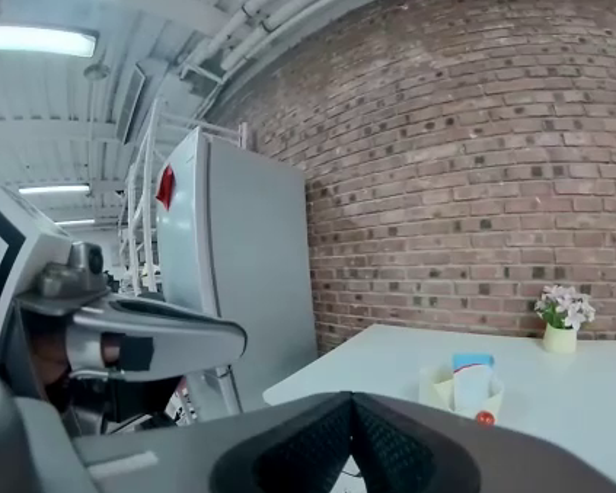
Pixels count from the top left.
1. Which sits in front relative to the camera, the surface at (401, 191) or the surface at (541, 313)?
the surface at (541, 313)
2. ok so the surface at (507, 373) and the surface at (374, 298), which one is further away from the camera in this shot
the surface at (374, 298)
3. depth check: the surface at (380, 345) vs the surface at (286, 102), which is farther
the surface at (286, 102)
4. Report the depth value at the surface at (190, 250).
71.2 cm
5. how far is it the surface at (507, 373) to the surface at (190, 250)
98.5 cm
